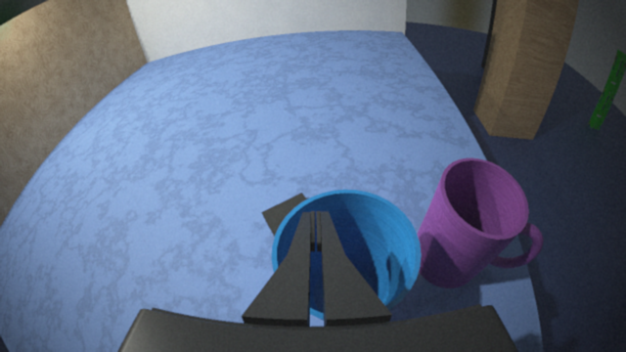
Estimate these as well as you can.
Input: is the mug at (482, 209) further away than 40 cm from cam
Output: no
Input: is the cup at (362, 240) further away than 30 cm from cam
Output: no
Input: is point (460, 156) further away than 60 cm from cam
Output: no
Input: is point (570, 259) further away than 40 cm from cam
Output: yes
